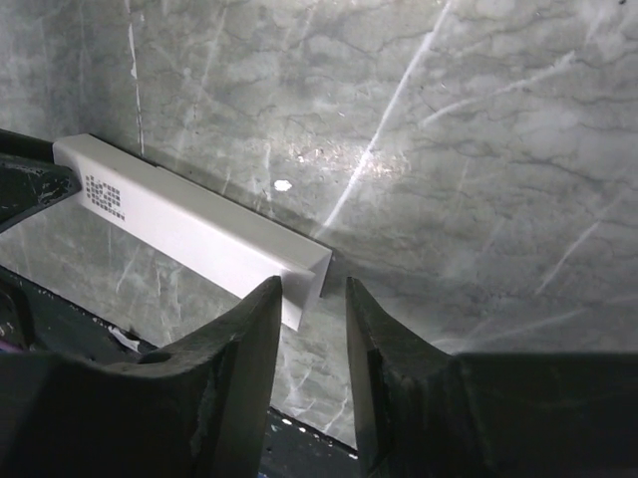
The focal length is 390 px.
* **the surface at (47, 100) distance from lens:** 220 mm
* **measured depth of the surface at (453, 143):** 131 mm
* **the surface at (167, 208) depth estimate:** 168 mm
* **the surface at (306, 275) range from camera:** 148 mm
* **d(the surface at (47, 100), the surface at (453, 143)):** 225 mm
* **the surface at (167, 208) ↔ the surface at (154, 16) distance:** 83 mm
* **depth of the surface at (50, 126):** 228 mm
